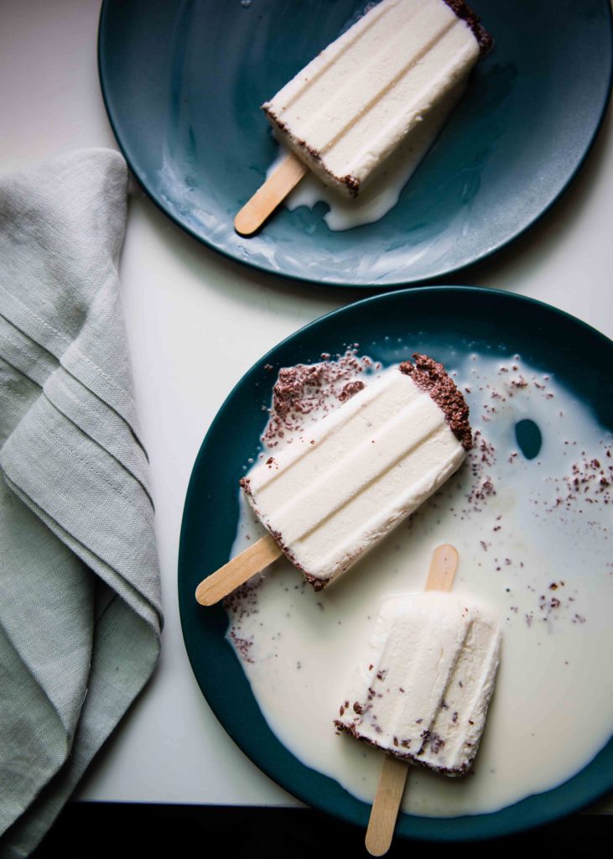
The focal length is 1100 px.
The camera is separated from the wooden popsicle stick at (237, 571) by 40.7cm.
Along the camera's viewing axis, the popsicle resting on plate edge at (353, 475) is 39.7cm out.
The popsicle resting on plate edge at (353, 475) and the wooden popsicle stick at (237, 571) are 5.7cm apart.
